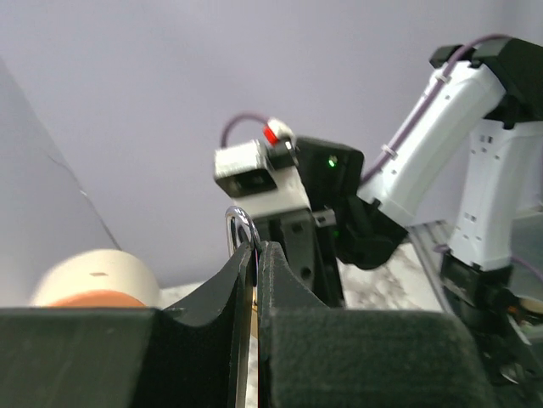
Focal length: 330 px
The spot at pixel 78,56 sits 681 mm from the camera.
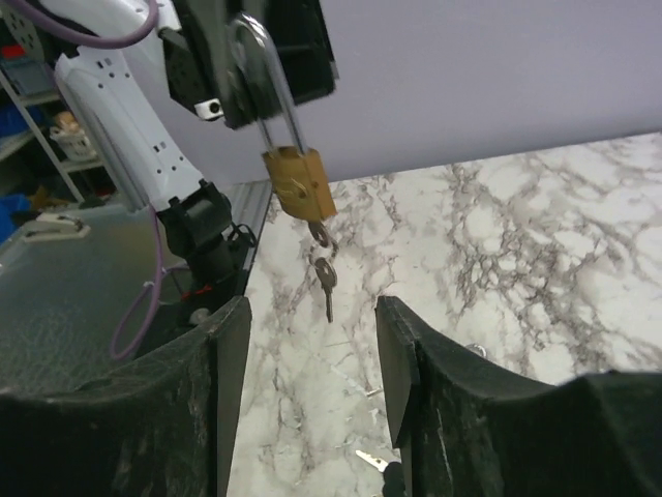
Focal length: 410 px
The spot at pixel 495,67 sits 680 mm from the camera.
